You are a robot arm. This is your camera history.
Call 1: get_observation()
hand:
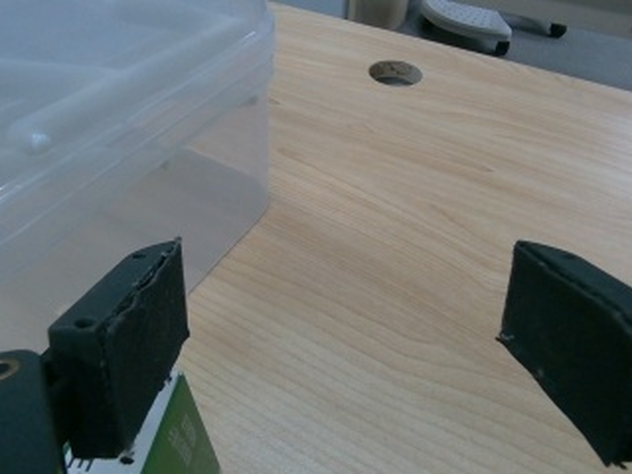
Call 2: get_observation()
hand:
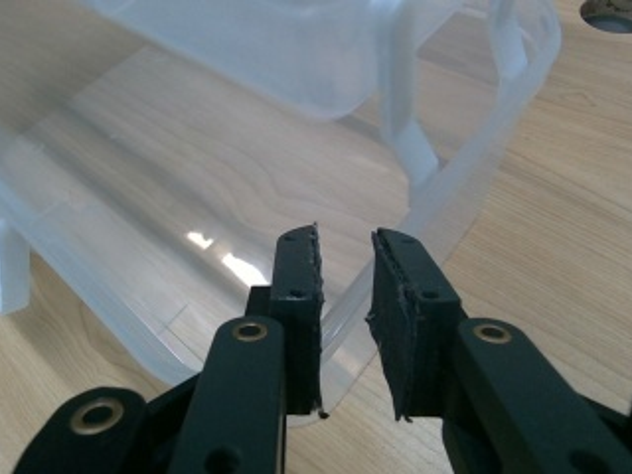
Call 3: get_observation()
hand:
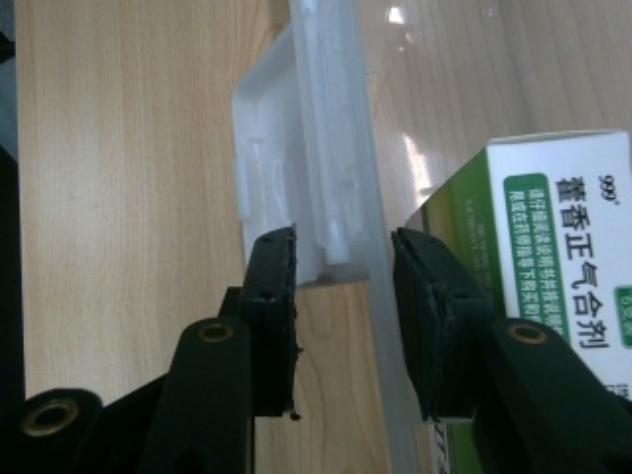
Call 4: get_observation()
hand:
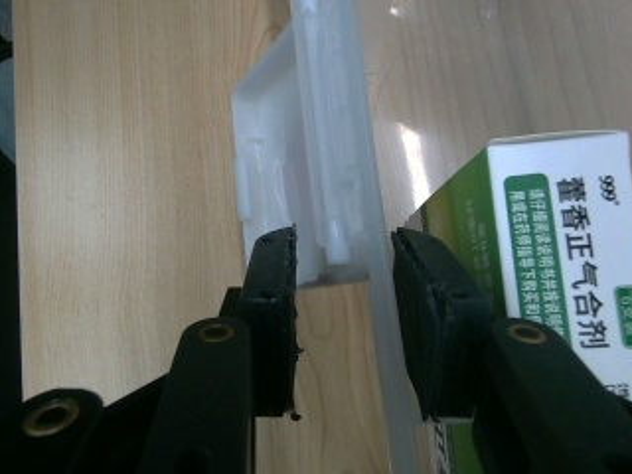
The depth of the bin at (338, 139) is 7 centimetres.
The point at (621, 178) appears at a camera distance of 9 centimetres.
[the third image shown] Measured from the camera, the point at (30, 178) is 19 centimetres away.
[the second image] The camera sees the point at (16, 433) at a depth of 20 centimetres.
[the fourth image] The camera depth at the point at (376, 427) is 17 centimetres.
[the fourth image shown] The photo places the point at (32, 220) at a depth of 19 centimetres.
